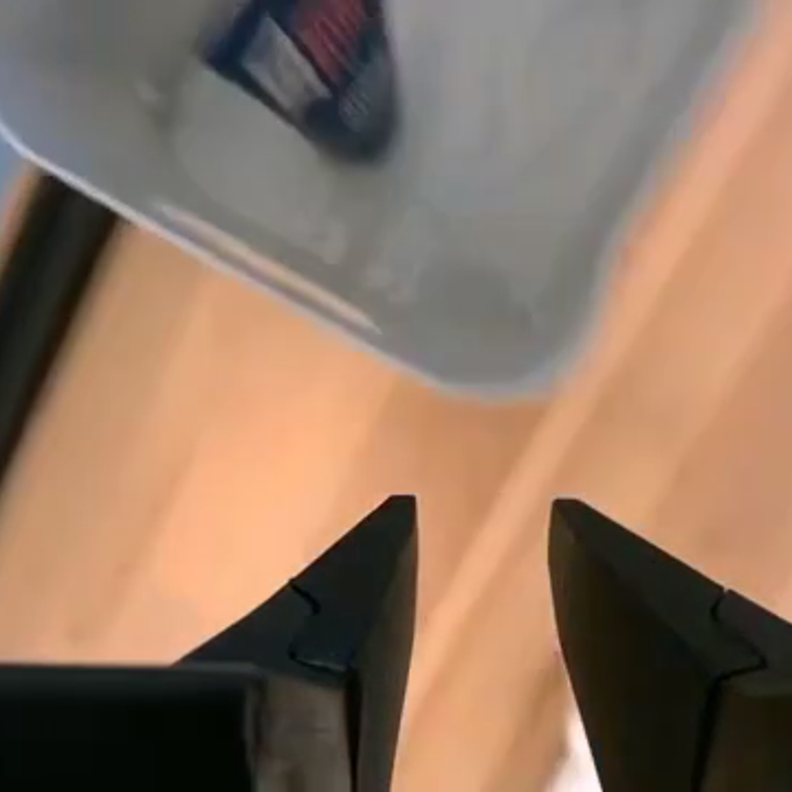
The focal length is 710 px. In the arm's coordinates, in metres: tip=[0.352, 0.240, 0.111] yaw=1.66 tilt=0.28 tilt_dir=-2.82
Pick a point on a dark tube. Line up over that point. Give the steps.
Dark tube: at (311, 58)
Spot straight below the gripper: (473, 434)
Gap right in the picture ≈ -0.048 m
Gap up in the picture ≈ 0.113 m
Picture right, in the arm's axes = (cos(yaw), sin(yaw)) = (cos(1.66), sin(1.66)) = (-0.089, 0.996)
Picture up, in the arm's axes = (-sin(yaw), cos(yaw)) = (-0.996, -0.089)
Move = gap right × picture right + gap up × picture up = -0.048 × (-0.089, 0.996) + 0.113 × (-0.996, -0.089) = (-0.108, -0.058) m
New position = tip + move = (0.352, 0.240) + (-0.108, -0.058) = (0.244, 0.182) m
Length of the move = √((-0.108)² + (-0.058)²) = 0.123 m
Lined up before moving (within 0.02 m)? 0.123 ≥ 0.02, so no
